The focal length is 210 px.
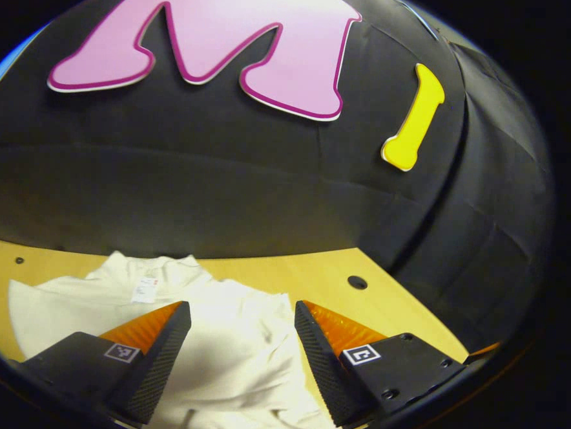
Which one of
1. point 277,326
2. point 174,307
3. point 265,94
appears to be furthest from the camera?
point 277,326

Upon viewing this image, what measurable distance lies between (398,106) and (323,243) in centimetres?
40.1

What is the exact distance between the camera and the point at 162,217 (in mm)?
271

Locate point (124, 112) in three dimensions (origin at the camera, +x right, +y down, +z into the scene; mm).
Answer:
(-185, -144, 163)

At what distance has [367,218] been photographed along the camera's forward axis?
0.50 m

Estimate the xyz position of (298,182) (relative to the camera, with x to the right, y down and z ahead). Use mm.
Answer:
(22, -60, 339)

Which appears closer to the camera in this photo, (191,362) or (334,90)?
(191,362)

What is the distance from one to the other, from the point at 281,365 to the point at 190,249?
26.2cm

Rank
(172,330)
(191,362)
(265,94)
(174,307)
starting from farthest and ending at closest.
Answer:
(265,94)
(191,362)
(174,307)
(172,330)

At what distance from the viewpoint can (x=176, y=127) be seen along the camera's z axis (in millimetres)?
209

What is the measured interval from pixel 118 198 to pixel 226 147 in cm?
17.8

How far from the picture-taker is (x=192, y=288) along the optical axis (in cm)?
28.7

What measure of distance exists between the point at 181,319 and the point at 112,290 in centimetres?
23.3

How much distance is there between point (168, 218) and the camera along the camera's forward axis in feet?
0.91

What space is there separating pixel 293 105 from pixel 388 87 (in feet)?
0.80

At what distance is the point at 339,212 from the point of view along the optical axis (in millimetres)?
434

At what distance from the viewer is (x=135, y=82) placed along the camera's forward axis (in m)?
0.14

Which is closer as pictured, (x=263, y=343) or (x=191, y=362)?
(x=191, y=362)

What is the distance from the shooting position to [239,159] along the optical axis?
27.3 centimetres

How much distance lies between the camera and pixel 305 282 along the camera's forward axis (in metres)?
0.40

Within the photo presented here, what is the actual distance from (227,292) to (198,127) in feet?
0.93

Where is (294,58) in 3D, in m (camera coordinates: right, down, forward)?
(0.026, -0.237, 0.205)

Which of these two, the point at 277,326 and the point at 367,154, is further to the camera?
the point at 367,154
